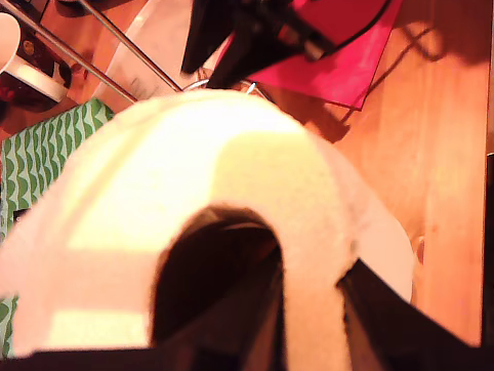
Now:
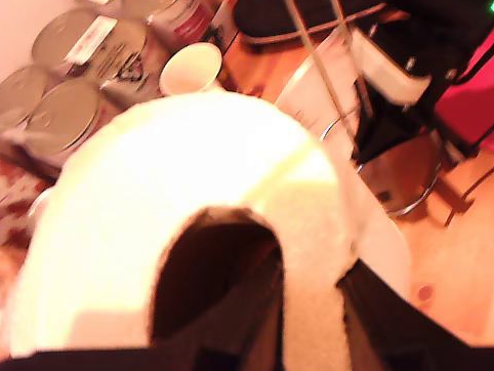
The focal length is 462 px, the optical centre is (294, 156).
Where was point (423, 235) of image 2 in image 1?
hidden
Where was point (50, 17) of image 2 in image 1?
out of view
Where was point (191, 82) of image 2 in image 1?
out of view
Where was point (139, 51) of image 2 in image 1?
out of view
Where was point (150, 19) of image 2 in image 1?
out of view
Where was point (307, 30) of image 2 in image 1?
out of view
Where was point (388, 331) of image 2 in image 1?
on the gripper
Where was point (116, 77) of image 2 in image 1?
out of view
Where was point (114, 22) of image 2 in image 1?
out of view
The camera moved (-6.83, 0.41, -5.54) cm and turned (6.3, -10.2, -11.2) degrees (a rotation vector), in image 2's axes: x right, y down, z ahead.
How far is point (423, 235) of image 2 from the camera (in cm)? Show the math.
Same point in image 1: hidden, so can't triangulate
Depth: about 45.5 cm
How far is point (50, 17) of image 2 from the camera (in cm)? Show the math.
Same point in image 1: out of view, so can't triangulate
Depth: about 68.5 cm
